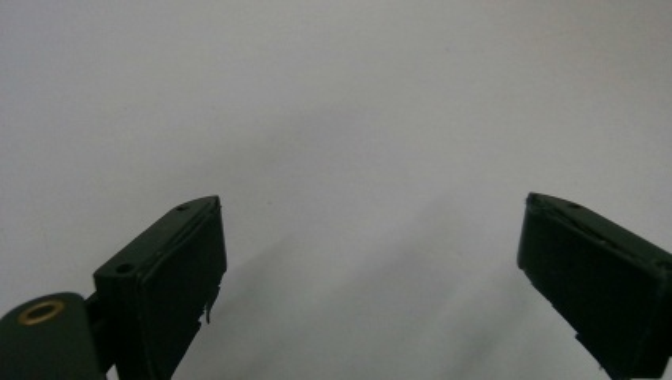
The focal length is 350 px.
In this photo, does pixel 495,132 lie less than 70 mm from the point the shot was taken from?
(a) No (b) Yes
(a)
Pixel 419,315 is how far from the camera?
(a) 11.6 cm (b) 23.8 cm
(a)
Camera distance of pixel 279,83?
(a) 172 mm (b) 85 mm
(a)
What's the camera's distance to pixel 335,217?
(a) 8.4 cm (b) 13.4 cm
(b)
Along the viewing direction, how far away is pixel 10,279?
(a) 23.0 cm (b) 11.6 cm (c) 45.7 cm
(b)
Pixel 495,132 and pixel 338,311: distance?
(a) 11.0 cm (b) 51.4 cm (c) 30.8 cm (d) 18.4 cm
(a)
